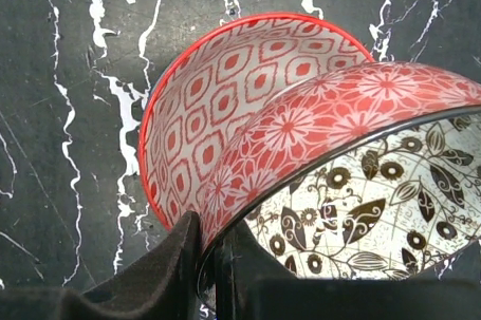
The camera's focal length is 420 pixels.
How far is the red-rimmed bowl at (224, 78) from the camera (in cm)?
17.0
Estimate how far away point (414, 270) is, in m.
0.166
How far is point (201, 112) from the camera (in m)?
0.159
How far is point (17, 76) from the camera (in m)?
0.245
